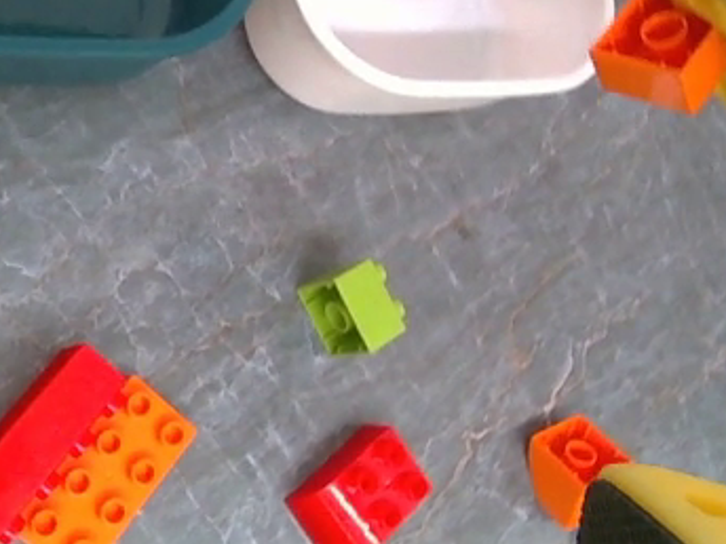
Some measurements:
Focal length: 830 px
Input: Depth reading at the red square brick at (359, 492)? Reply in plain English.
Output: Somewhere near 319 mm.
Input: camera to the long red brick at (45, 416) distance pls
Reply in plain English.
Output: It's about 251 mm away.
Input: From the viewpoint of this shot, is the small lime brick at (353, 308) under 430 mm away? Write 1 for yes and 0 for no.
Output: 1
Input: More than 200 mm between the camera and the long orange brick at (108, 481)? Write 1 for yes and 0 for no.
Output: 1
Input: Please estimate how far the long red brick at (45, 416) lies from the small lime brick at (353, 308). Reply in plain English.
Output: I'd say 117 mm.
